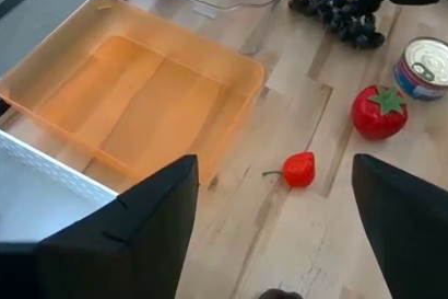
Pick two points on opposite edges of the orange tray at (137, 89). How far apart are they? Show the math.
Actual size ≈ 26.3 cm
Opposite edges: (45, 40), (230, 139)
Size in pixels = sqrt((230 - 45)^2 + (139 - 40)^2) = 210 px
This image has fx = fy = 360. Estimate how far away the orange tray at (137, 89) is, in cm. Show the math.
Depth = focal length * actual size / size in pixels = 360 * 26.3 / 210 = 45.1 cm
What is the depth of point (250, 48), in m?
0.527
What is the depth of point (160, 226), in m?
0.071
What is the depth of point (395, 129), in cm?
42.4
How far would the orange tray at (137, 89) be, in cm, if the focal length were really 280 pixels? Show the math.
Depth = focal length * actual size / size in pixels = 280 * 26.3 / 210 = 35.1 cm
